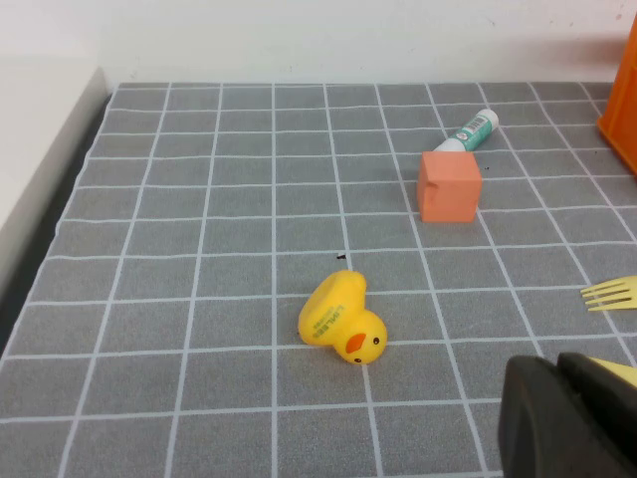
Question: Say which is nearer to the lens: the point at 396,177 or the point at 104,377.
Answer: In the comparison between the point at 396,177 and the point at 104,377, the closer to the camera is the point at 104,377.

Question: The point at 493,394 is how far from the camera in m?
Answer: Along the camera's viewing axis, the point at 493,394 is 0.322 m out.

Question: What's the 3D distance the point at 396,177 to the point at 104,377 in m?
Answer: In the real scene, the point at 396,177 and the point at 104,377 are separated by 0.264 m, point to point.

Question: From where the camera stands, is the point at 458,106 or the point at 446,220 closer?
Answer: Between the point at 458,106 and the point at 446,220, the one closer to the camera is the point at 446,220.

Question: In this picture, how far from the camera is the point at 208,347 in m?
Answer: The camera is separated from the point at 208,347 by 0.345 m.

Question: what depth is the point at 536,204 at
Measure in m.
Answer: In this image, the depth of the point at 536,204 is roughly 0.450 m.

